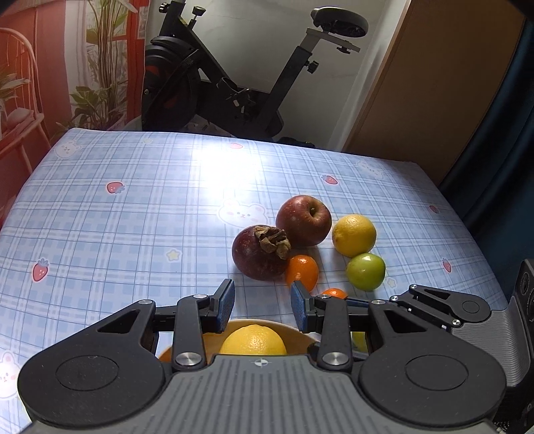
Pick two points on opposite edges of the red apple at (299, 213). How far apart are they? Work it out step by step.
Real span ≈ 6.2 cm
Opposite edges: (288, 199), (321, 241)
Span in pixels = √((321 − 288)² + (241 − 199)²) = 53 px
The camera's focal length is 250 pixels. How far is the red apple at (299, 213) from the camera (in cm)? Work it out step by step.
Depth = focal length × real span ÷ span in pixels = 250 × 6.2 ÷ 53 = 29.2 cm
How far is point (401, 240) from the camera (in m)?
0.372
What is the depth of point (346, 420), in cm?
3.8
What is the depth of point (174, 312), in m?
0.092
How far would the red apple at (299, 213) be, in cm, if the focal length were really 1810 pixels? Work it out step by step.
Depth = focal length × real span ÷ span in pixels = 1810 × 6.2 ÷ 53 = 211.7 cm
